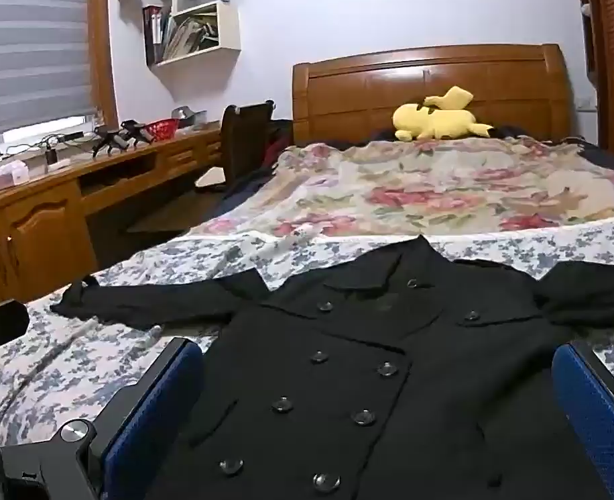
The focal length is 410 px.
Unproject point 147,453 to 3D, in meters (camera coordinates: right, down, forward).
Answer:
(-0.038, 0.047, 0.086)

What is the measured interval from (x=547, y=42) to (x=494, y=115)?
1.568 ft

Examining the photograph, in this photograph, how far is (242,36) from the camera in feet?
6.867

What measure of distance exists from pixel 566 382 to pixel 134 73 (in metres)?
2.439

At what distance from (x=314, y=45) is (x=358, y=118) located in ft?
1.490

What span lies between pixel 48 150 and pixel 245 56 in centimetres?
127.6

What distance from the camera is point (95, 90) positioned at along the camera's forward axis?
1.838 m

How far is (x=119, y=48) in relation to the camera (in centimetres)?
193.1

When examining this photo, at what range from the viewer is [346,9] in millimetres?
1895

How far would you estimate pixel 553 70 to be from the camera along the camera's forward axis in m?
1.660

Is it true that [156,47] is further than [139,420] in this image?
Yes

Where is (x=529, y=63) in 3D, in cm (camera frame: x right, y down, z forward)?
(104.2, -89.1, 169.2)

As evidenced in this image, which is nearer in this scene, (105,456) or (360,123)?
(105,456)

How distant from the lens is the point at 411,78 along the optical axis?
1886 millimetres

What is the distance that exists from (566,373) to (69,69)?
7.079 feet

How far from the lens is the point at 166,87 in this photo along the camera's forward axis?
2.298 m

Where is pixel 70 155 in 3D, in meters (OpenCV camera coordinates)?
(-0.851, -0.311, 1.316)

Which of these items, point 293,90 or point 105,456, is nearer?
point 105,456

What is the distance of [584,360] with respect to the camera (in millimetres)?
85

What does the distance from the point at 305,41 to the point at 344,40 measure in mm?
202

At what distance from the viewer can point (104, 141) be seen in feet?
4.655
